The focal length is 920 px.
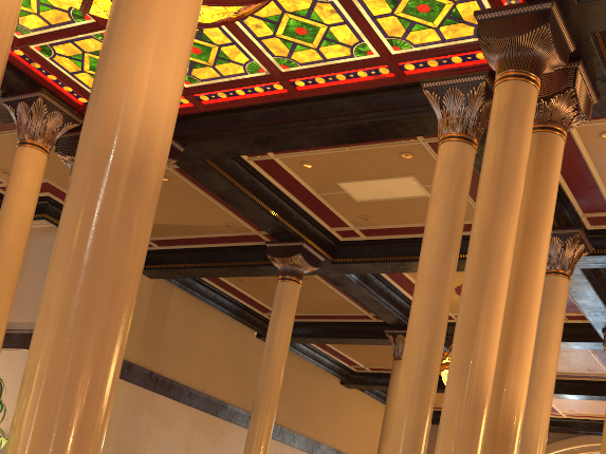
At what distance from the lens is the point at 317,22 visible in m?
9.03

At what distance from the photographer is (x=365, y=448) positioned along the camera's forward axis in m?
23.1

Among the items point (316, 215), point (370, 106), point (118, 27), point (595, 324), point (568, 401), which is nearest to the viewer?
point (118, 27)

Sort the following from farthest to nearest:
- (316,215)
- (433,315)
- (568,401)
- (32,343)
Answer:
(568,401) → (316,215) → (433,315) → (32,343)

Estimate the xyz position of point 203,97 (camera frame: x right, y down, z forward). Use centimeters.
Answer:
(-111, -138, 1073)

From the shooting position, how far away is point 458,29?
8.71 m

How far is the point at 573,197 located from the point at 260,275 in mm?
5668

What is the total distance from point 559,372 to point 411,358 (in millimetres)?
11732

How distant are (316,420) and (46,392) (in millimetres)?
18274

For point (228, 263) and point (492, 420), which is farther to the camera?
point (228, 263)

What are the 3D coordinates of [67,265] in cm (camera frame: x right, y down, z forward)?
(-88, 15, 352)

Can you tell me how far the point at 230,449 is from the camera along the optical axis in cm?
1824

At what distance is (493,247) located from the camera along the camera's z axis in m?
7.15

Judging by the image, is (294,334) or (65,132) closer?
(65,132)

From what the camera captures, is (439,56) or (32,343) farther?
(439,56)

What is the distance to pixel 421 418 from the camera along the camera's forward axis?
7801 mm

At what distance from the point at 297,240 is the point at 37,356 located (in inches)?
397

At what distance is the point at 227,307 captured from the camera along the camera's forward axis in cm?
1789

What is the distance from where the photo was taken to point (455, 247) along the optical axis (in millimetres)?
8403

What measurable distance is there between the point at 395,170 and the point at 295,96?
192 cm

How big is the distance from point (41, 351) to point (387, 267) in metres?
10.7

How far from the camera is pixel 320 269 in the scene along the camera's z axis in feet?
47.5

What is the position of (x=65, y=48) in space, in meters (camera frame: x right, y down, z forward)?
(-2.51, -1.81, 10.30)
